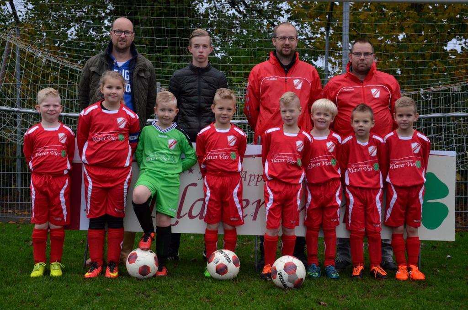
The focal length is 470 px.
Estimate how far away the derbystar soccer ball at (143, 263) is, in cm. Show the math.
Endpoints: (125, 263), (158, 263)
Real size: about 29.9 cm
Size in the image = 158 - 125 = 33 px
Depth = focal length * real size / size in the image = 470 * 29.9 / 33 = 425.8 cm
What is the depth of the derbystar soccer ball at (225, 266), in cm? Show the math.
Endpoints: (206, 264), (240, 264)
Real size: about 31.2 cm
Size in the image = 240 - 206 = 34 px
Depth = focal length * real size / size in the image = 470 * 31.2 / 34 = 431.3 cm
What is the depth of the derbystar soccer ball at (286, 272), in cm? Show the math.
Endpoints: (271, 272), (306, 272)
Real size: about 30.8 cm
Size in the image = 306 - 271 = 35 px
Depth = focal length * real size / size in the image = 470 * 30.8 / 35 = 413.6 cm
